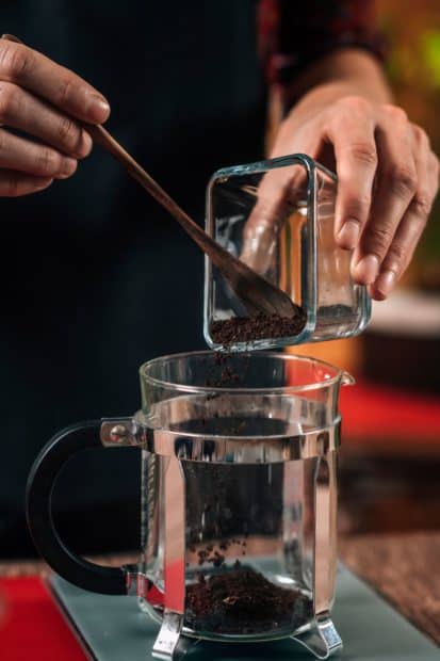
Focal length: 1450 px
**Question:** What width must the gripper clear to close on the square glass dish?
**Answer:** 9.5 cm

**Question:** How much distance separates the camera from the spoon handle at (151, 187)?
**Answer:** 73.1 cm

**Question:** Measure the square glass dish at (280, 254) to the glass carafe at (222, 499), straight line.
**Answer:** 14.2 cm

